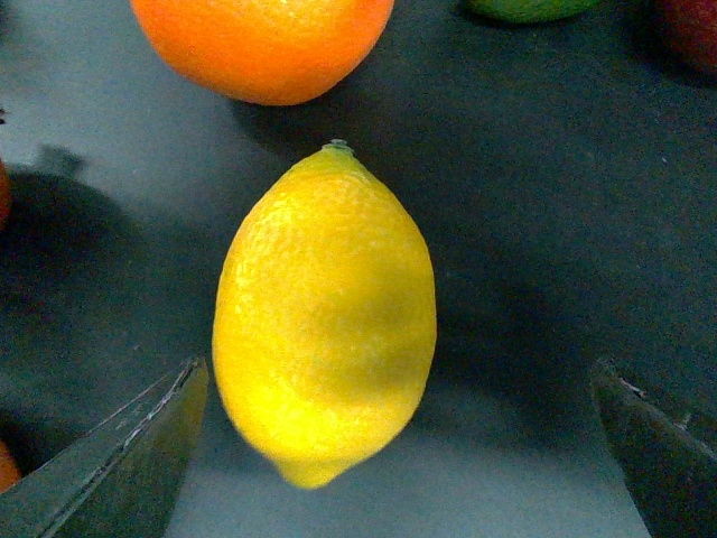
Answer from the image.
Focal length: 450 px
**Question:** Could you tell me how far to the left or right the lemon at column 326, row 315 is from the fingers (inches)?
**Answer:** 0.6 in to the left

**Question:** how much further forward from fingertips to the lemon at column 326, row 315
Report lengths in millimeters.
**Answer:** about 10 mm

